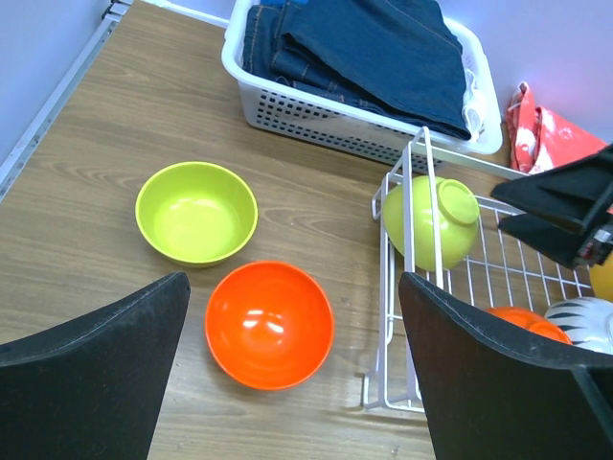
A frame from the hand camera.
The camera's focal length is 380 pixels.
Query: gripper to the lime green bowl near (194,210): go left or go right?
Result: left
Query: Is the red-orange bowl near (269,318) positioned to the left or right of the gripper in this frame?
Result: left
Query: How far is the lime green bowl near (194,210) in front of your fingers, counting only the gripper's forward direction? (in millimetres)
Result: 194
Query: Please estimate how far the red-orange bowl near (269,318) lies ahead of the gripper tips along its pointing axis. (in millimetres)
Result: 86
Query: Along the gripper's pointing direction, would the dish rack near (503,273) lie beyond a 110 millimeters advance? (Y/N)
Result: Y
